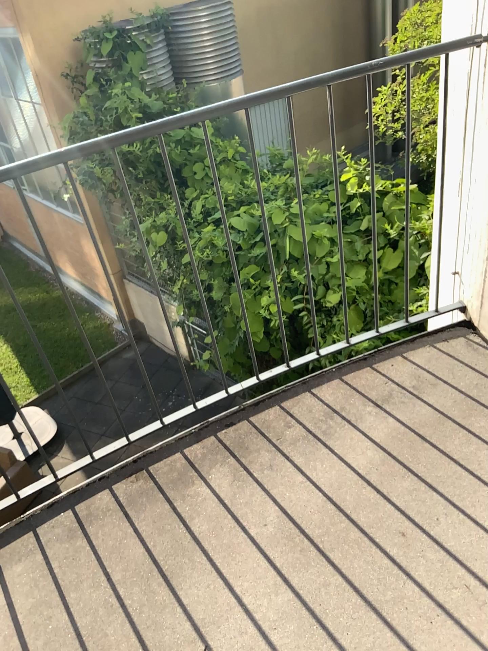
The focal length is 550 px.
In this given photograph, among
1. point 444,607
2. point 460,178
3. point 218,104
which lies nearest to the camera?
point 444,607

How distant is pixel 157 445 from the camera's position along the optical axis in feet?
6.25

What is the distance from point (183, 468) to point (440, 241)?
138cm

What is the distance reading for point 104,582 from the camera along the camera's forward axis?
4.94 ft

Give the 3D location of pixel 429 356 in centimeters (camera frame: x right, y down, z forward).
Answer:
(69, 12, 204)

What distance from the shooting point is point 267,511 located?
1614 mm

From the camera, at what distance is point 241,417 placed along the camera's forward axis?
195cm

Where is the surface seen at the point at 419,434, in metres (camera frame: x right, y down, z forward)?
(0.56, 0.36, 1.75)

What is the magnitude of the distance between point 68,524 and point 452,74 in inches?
76.8

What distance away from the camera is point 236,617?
1370 mm

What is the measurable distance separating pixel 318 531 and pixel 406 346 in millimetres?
854

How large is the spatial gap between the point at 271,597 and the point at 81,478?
2.53 feet

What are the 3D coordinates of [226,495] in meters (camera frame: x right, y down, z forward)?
(-0.06, 0.53, 1.68)

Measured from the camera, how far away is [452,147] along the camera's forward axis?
198 centimetres

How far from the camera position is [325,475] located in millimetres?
1685

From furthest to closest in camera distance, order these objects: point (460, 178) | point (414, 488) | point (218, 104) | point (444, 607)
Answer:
1. point (460, 178)
2. point (414, 488)
3. point (218, 104)
4. point (444, 607)

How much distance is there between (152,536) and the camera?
1600 millimetres

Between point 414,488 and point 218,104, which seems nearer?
point 218,104

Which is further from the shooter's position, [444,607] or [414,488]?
[414,488]

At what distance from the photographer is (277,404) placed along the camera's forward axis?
1.96 meters

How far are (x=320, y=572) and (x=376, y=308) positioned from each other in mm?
2931

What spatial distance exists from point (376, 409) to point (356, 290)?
2.46 meters
